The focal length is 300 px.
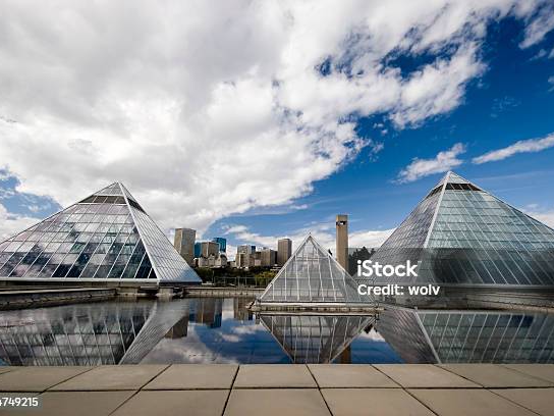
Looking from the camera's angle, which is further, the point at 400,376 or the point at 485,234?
the point at 485,234

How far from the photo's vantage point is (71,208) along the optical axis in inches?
1839

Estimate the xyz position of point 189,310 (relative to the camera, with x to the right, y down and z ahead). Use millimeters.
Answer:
(-6376, 7567, 22347)

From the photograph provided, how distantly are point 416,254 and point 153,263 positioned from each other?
104 ft

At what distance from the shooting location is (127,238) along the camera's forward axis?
135 ft

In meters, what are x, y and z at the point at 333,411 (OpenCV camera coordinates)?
(0.86, 3.08, 4.50)

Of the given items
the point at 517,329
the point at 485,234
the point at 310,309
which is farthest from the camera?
the point at 485,234

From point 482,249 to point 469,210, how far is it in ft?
28.1

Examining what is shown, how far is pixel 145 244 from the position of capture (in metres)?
40.0

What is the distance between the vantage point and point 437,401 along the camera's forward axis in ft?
16.1

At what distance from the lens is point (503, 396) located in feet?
17.0

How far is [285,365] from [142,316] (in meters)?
14.1

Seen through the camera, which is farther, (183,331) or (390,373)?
(183,331)

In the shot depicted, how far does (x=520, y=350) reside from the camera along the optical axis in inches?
402

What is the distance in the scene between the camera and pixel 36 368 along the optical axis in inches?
261

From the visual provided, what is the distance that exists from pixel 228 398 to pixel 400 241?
139 feet

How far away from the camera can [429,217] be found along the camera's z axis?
40.5m

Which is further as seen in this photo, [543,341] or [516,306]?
[516,306]

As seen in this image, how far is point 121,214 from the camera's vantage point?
150 feet

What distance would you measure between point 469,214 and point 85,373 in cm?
4558

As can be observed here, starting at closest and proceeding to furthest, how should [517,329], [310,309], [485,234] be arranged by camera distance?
[517,329] < [310,309] < [485,234]

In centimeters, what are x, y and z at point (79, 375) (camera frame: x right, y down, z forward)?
(-392, 335, 614)

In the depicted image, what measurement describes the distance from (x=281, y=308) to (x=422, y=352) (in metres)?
13.2
